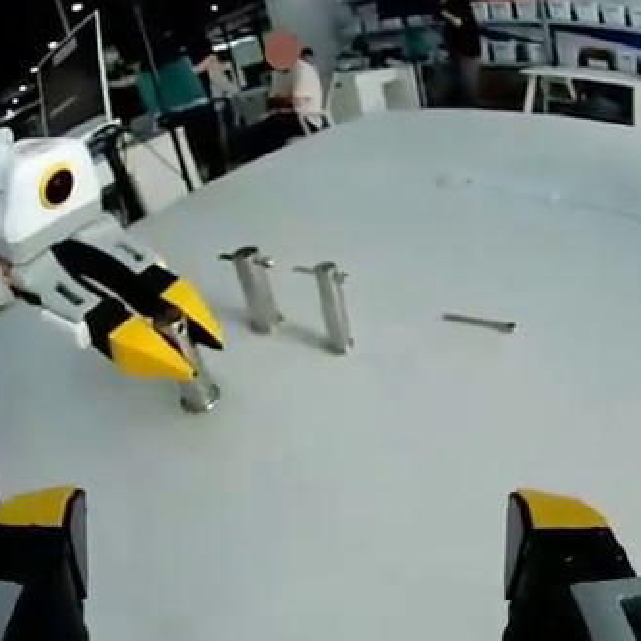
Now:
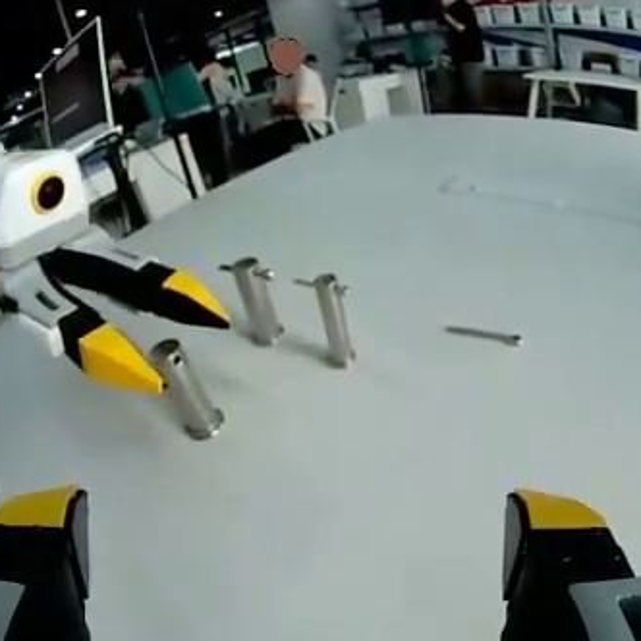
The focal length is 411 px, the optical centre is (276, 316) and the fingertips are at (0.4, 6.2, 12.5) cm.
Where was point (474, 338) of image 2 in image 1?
[469, 326]
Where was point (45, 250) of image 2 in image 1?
[56, 240]
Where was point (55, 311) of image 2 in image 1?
[79, 305]
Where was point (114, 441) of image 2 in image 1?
[115, 427]
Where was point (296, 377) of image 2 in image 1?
[296, 364]
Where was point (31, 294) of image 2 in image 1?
[52, 287]
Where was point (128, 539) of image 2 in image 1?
[129, 525]
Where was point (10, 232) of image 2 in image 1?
[19, 226]
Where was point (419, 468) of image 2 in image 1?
[417, 453]
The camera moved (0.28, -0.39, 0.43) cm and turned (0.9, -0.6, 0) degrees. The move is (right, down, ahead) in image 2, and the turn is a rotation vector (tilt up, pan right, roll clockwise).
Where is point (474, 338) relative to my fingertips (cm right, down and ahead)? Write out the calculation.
Same point in image 1: (469, 326)
Lens distortion: too large to triangulate
Depth ≈ 25.2 cm
Right of the camera ≈ 13.2 cm
Down from the camera ≈ 1.5 cm
Offset = (right, down, depth) − fingertips = (13.2, 1.5, 25.2) − (0.4, 6.2, 12.5) = (12.8, -4.7, 12.7) cm
Between the fingers? no
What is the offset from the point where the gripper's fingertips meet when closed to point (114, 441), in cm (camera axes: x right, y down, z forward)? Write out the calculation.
Same point in image 1: (115, 427)
Lens distortion: too large to triangulate
Depth ≈ 25.8 cm
Right of the camera ≈ -11.1 cm
Down from the camera ≈ 8.6 cm
Offset = (right, down, depth) − fingertips = (-11.1, 8.6, 25.8) − (0.4, 6.2, 12.5) = (-11.5, 2.4, 13.3) cm
Between the fingers? no
